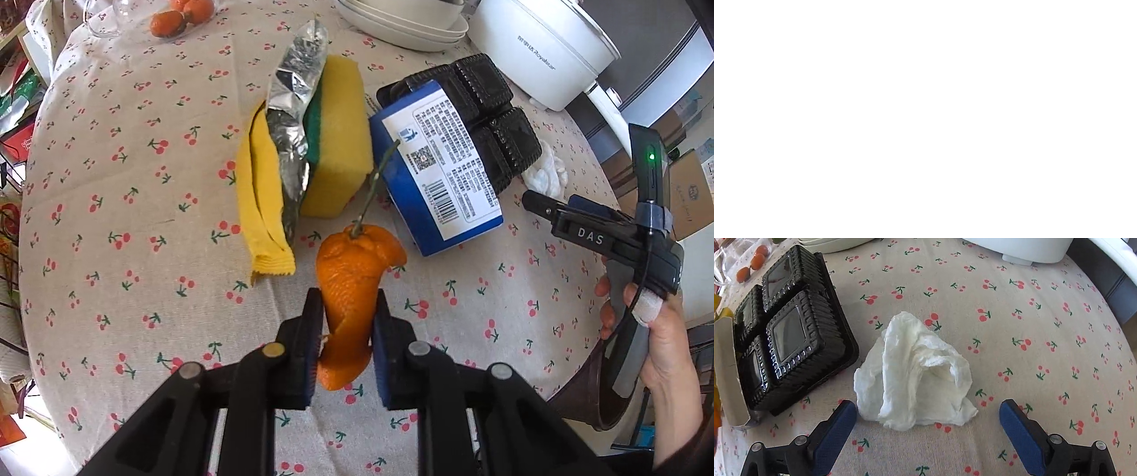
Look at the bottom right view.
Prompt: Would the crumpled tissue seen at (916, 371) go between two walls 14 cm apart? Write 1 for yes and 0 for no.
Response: 1

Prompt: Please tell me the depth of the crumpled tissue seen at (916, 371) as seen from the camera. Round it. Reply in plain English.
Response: Somewhere near 10 cm.

